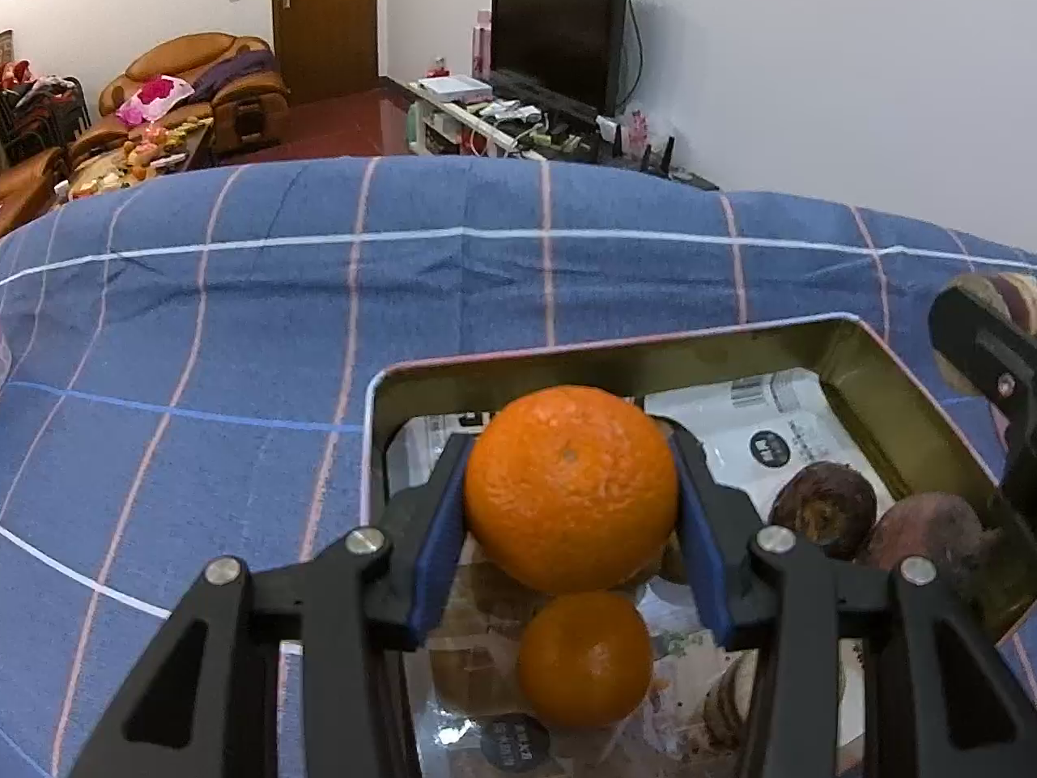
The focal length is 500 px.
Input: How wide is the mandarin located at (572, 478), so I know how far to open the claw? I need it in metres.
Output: about 0.043 metres
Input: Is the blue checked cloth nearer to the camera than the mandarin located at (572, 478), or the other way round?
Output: the mandarin
